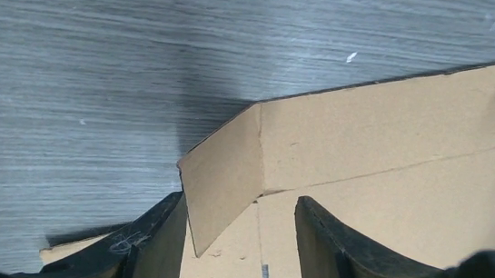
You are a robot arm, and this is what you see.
1. how far forward along the gripper's pointing direction is the cardboard at (419, 162) relative to the finger tips
Use a full sentence.
For the fingertips to be even with the cardboard at (419, 162), the arm must advance 57 millimeters.
2. Exercise: find the lateral displacement from the fingertips to the cardboard at (419, 162). Use a full sentence.
Centering the tool tip on the cardboard at (419, 162) calls for a sideways translation of 113 millimeters to the right.
